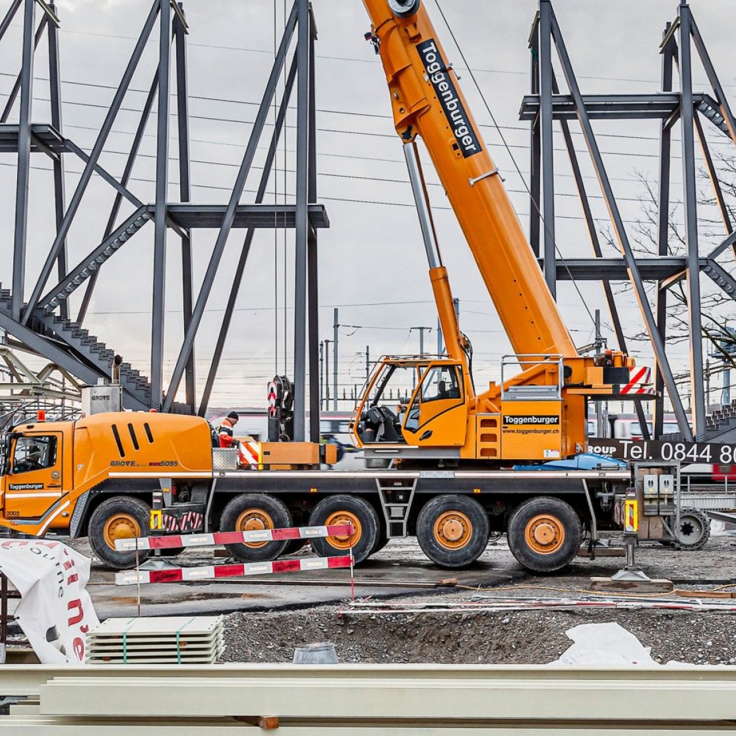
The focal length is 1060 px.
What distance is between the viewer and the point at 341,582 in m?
13.9

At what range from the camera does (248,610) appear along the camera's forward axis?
459 inches

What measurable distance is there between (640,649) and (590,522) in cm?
556

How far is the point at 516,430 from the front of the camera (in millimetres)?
14289

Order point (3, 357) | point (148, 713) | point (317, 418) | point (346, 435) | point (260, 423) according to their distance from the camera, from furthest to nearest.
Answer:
point (260, 423) > point (346, 435) > point (3, 357) > point (317, 418) > point (148, 713)

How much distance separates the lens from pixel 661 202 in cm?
2396

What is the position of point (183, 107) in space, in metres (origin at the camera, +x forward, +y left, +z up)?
(23.91, 4.16, 5.85)

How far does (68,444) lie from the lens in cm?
1485

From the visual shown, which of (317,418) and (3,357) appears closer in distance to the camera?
(317,418)

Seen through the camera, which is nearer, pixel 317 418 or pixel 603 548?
pixel 603 548

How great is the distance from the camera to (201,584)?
1426cm

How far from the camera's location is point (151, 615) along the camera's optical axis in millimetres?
11573

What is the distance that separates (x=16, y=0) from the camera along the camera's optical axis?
21.9 meters

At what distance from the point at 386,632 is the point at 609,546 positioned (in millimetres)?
6916

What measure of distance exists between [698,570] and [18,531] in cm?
960

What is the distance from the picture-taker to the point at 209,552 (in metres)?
15.3

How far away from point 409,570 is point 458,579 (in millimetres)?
1190

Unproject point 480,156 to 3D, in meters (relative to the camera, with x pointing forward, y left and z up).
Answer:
(15.32, -1.63, 3.05)

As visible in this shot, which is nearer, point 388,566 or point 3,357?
point 388,566

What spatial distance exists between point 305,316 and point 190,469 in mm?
6775

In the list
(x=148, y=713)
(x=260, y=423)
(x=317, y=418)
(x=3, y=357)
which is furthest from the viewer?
(x=260, y=423)

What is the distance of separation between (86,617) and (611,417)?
1437cm

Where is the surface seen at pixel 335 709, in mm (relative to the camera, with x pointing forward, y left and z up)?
(5457, 168, -1772)
